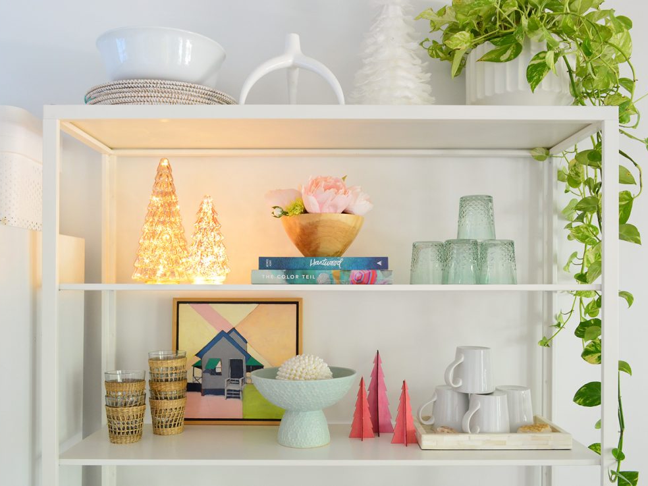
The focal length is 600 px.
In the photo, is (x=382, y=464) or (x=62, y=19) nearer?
(x=382, y=464)

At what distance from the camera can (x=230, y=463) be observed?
107cm

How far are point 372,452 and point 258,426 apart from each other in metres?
0.30

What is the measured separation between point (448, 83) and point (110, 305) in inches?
35.9

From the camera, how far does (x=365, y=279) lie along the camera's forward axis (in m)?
1.10

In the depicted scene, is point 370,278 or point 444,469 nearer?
point 370,278

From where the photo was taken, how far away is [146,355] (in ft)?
4.49

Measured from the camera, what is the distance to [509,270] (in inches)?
44.2

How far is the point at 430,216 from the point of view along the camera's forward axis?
1372 millimetres

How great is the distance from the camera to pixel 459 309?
137 centimetres

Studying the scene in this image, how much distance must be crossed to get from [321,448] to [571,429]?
1.95 ft

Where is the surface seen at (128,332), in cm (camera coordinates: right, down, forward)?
(-44, 20, 137)

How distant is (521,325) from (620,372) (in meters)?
0.24

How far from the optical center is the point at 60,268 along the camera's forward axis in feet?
3.83

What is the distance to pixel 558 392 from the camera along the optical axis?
135 centimetres

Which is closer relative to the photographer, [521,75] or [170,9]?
[521,75]

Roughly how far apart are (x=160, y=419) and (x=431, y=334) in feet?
2.00

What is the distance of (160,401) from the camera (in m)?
1.20

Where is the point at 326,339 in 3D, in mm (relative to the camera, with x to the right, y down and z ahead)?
(5, 218, 1365)

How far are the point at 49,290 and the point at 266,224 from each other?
0.49 metres

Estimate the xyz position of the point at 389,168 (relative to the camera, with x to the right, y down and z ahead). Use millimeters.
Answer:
(149, -170, 1374)
